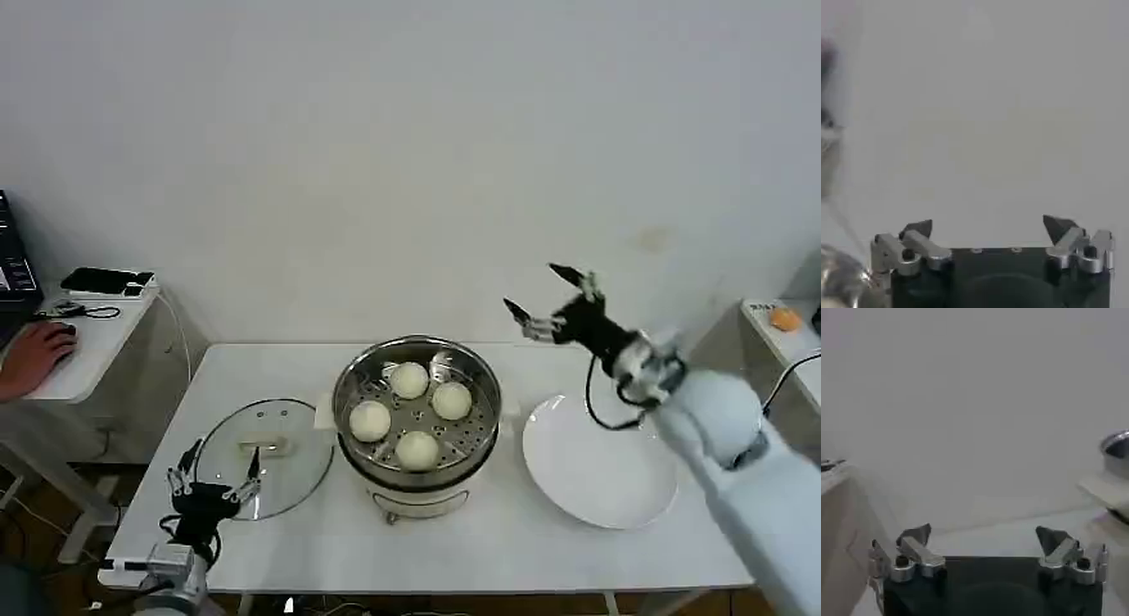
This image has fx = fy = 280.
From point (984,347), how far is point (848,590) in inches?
About 28.6 in.
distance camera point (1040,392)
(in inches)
About 24.8 in.
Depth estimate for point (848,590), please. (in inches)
About 29.5 in.
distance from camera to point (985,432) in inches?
About 25.8 in.
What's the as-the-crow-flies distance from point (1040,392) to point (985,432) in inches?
About 6.1 in.
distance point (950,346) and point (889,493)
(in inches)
About 15.1 in.
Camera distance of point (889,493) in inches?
About 27.4 in.
